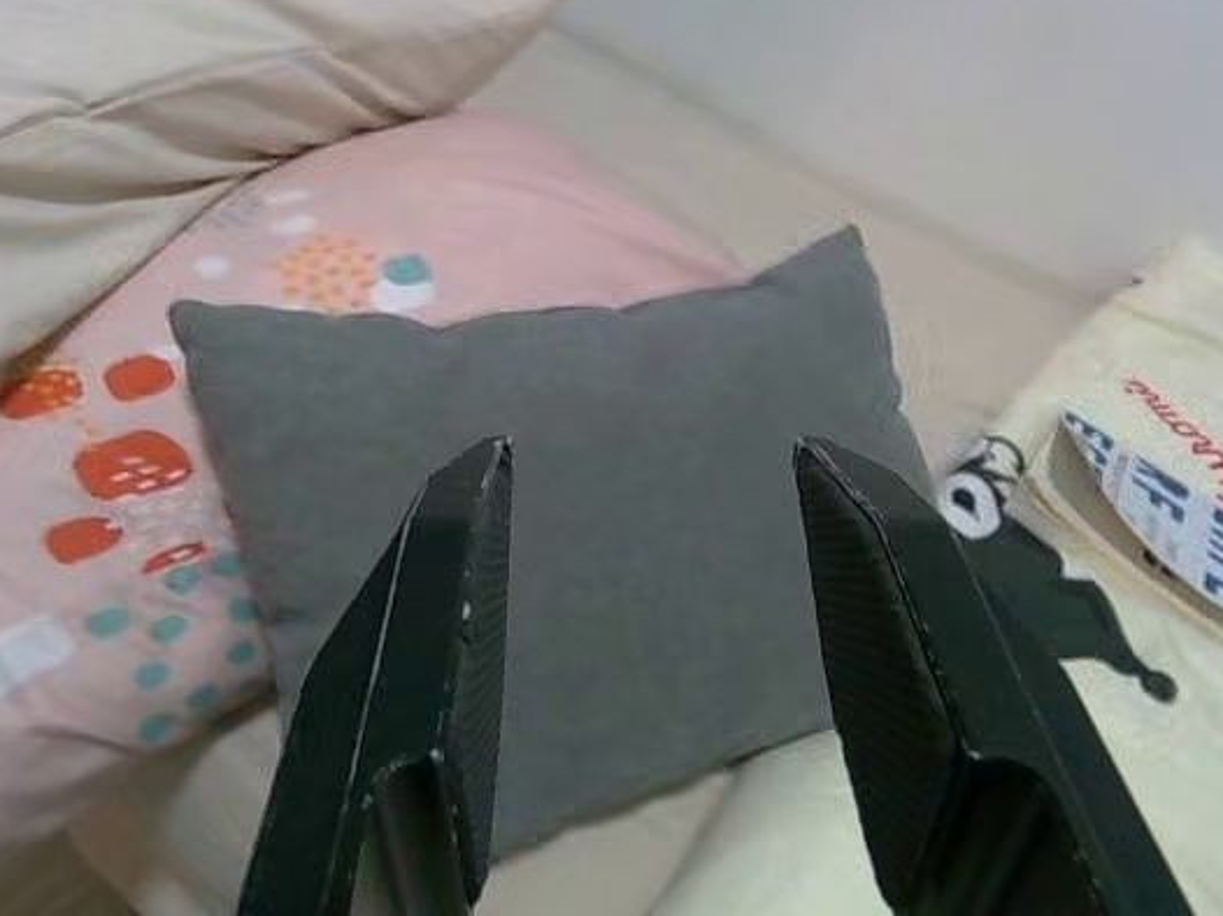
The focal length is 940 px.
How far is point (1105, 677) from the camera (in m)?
0.557
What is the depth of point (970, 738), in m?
0.068
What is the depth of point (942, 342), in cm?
84.0
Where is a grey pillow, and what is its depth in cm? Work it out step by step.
Location: (663, 661)
Opposite edges: (527, 314), (651, 794)
Apparent size = sqrt((651 - 527)^2 + (794 - 314)^2) = 496 px
True size: about 24.3 cm
Distance = focal length * true size / apparent size = 940 * 24.3 / 496 = 46.1 cm
